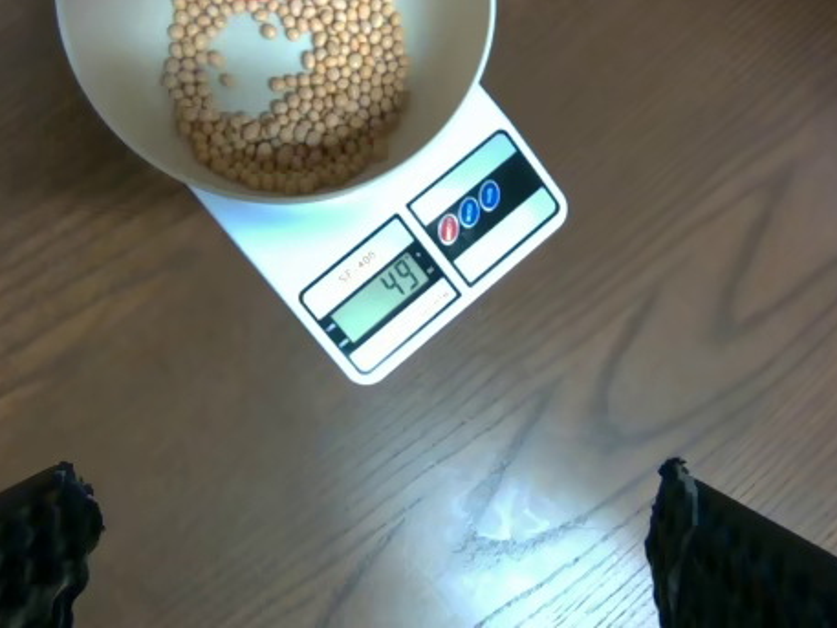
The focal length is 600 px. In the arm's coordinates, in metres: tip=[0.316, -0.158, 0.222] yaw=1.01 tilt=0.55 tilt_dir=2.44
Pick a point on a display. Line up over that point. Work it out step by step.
Display: pixel (385, 290)
Spot straight below the gripper: (339, 397)
Gap right in the image ~ 0.022 m
Gap up in the image ~ 0.057 m
Image right, in the arm's axes = (cos(yaw), sin(yaw)) = (cos(1.01), sin(1.01)) = (0.532, 0.847)
Image up, in the arm's axes = (-sin(yaw), cos(yaw)) = (-0.847, 0.532)
Move = gap right * image right + gap up * image up = 0.022 * (0.532, 0.847) + 0.057 * (-0.847, 0.532) = (-0.037, 0.049) m
Goal = tip + move = (0.316, -0.158) + (-0.037, 0.049) = (0.279, -0.109) m
Distance to move = sqrt((-0.037)**2 + 0.049**2) = 0.061 m
Lined up to begin with (within 0.02 m)? 0.061 >= 0.02, so no
